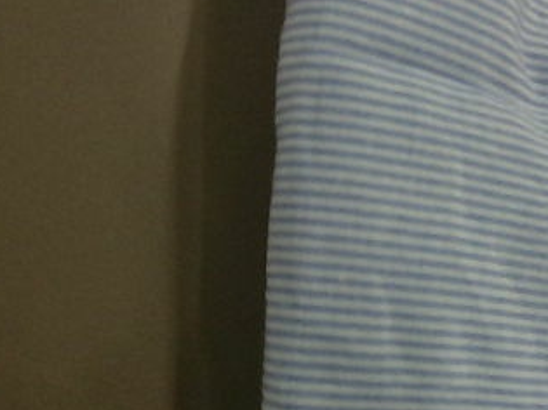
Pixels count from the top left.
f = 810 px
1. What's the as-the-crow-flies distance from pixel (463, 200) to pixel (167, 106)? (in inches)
Estimated: 2.4 inches.
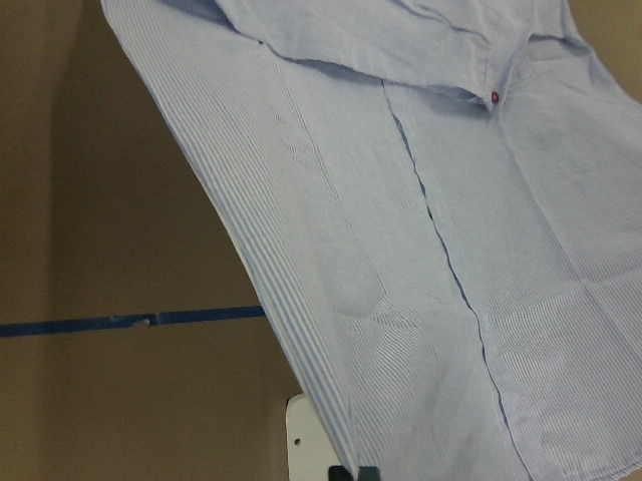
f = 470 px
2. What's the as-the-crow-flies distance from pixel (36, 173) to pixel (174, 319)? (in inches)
Estimated: 6.1 inches.
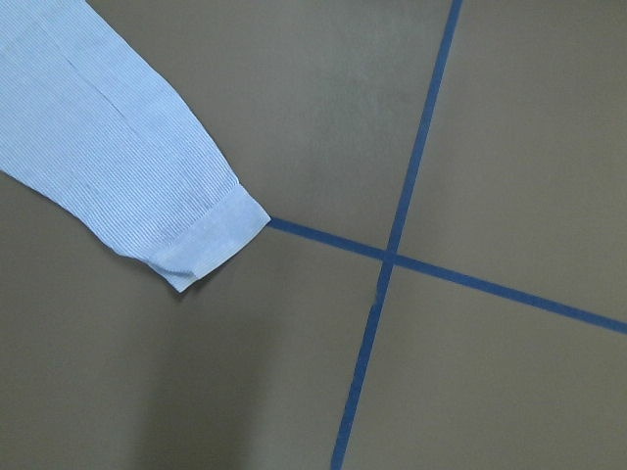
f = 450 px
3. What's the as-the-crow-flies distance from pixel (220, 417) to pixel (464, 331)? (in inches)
Estimated: 8.8 inches.
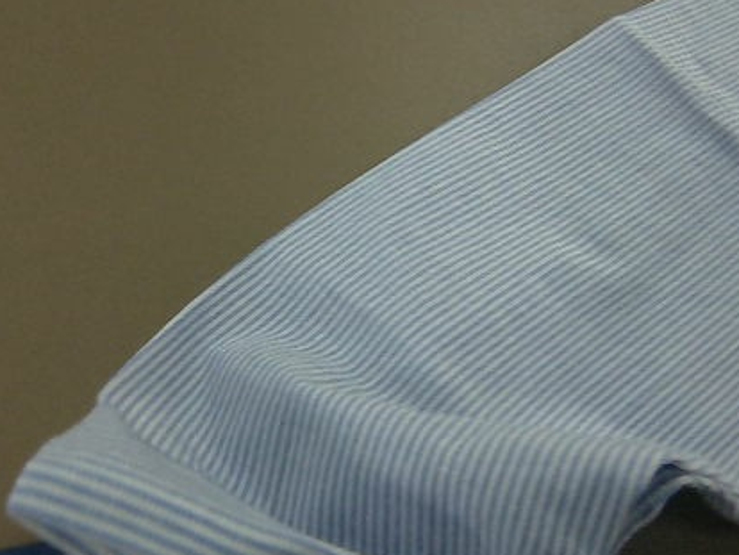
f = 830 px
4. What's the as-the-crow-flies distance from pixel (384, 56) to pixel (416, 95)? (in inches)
Estimated: 0.8 inches.
